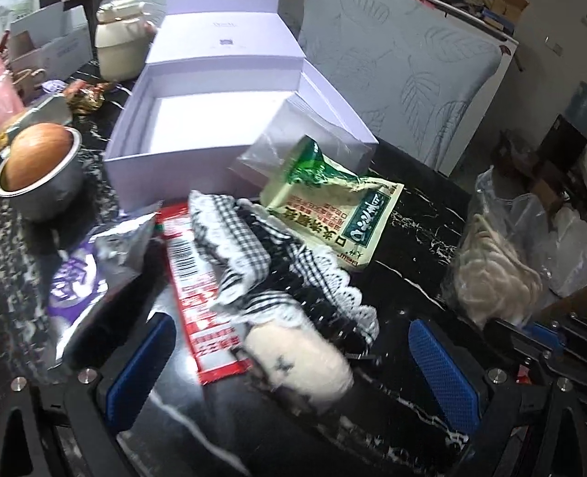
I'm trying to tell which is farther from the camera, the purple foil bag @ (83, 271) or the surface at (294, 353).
purple foil bag @ (83, 271)
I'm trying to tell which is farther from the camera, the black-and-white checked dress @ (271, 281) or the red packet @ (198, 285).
red packet
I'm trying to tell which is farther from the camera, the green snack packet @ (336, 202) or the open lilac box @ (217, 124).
open lilac box
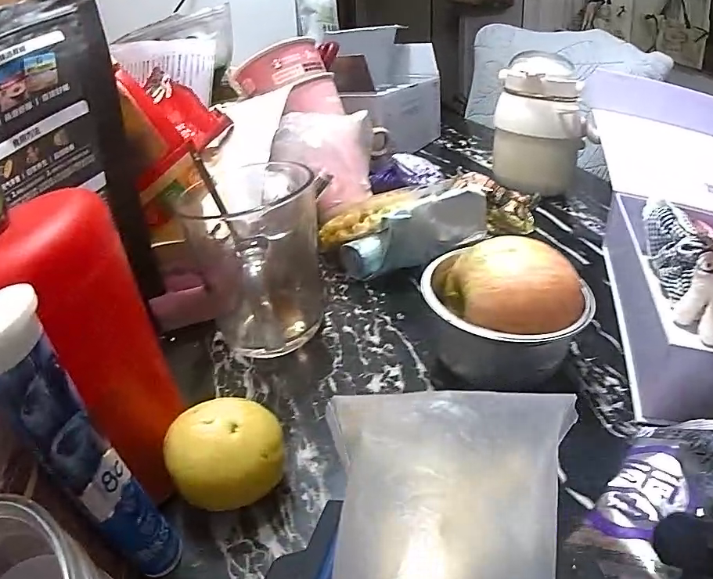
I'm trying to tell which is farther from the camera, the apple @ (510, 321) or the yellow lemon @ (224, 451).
apple
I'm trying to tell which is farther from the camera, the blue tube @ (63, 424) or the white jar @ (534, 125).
white jar
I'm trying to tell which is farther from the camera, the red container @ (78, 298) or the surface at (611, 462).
surface at (611, 462)
